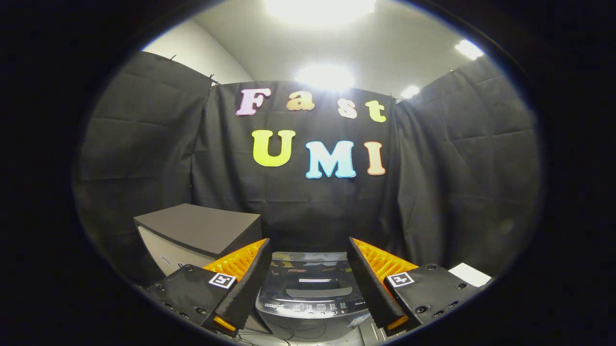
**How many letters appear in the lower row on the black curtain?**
Three letters.

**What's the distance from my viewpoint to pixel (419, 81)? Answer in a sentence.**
Pixel (419, 81) sits about 174.8 centimetres away.

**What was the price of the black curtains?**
The photo cannot show that.

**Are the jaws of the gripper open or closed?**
The jaws of the gripper are open.

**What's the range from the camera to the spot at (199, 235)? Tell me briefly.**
Close to 30.1 centimetres.

